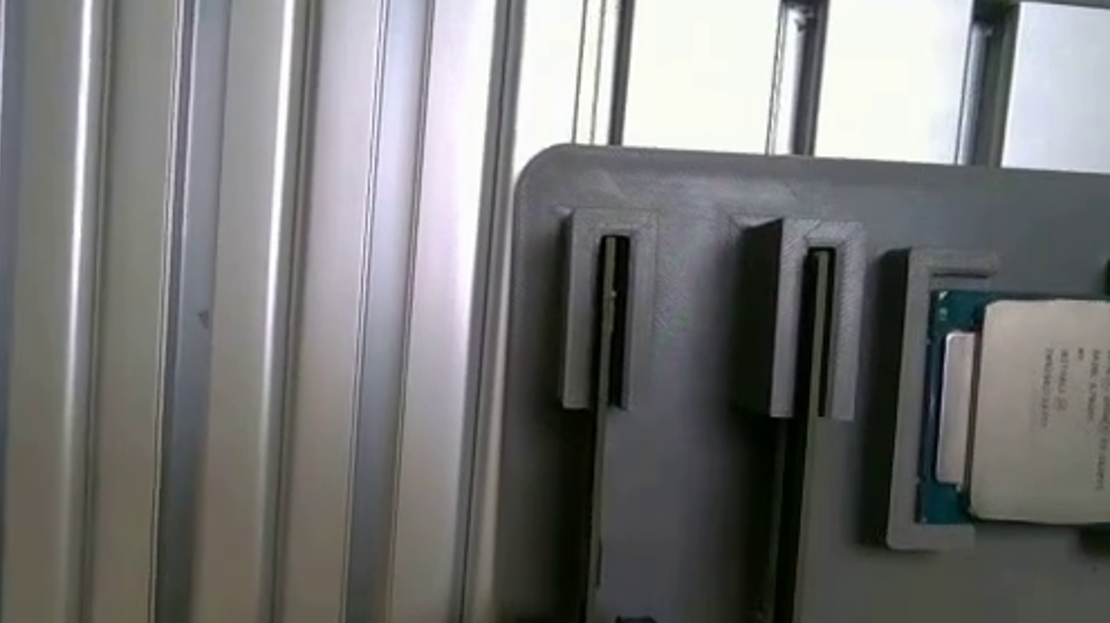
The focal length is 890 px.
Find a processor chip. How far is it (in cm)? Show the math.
Location: (1059, 424)
Edges: (1058, 523), (1065, 299)
Apparent size = sqrt((1065 - 1058)^2 + (523 - 299)^2) = 224 px
Physical size ≈ 4.2 cm
Distance from the camera = focal length * physical size / apparent size = 890 * 4.2 / 224 = 16.7 cm
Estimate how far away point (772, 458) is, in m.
0.176
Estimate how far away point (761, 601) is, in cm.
17.6
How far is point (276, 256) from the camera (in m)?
0.178
